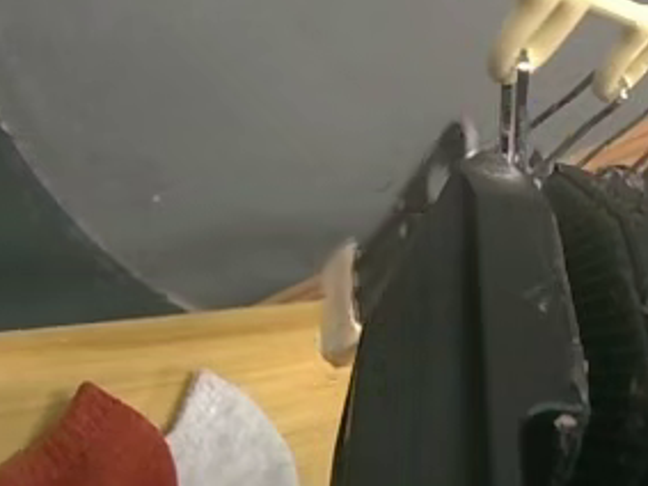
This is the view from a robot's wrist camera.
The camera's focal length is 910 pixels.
spatial distance the surface at (230, 416) to the surface at (19, 395): 9.0 cm
spatial distance the surface at (342, 452) to the surface at (587, 361): 2.1 cm
spatial distance the surface at (610, 361) to the surface at (571, 186): 2.2 cm
